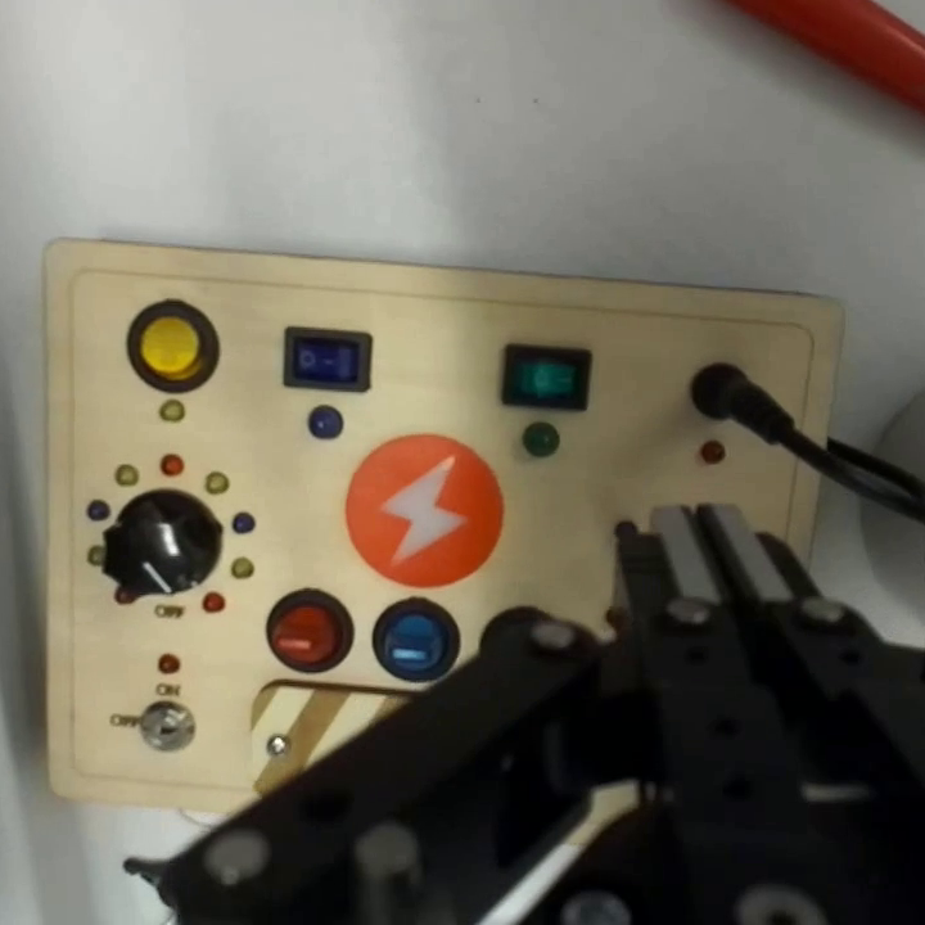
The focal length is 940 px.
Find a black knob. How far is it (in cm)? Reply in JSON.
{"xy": [161, 542], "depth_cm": 22.9}
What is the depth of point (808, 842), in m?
0.08
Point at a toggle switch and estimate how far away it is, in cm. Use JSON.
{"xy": [167, 726], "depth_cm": 24.9}
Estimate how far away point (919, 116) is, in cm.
23.9
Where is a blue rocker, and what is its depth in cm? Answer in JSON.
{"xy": [328, 359], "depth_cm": 22.9}
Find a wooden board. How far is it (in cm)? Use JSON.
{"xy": [468, 285], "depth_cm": 22.5}
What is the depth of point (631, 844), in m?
0.09
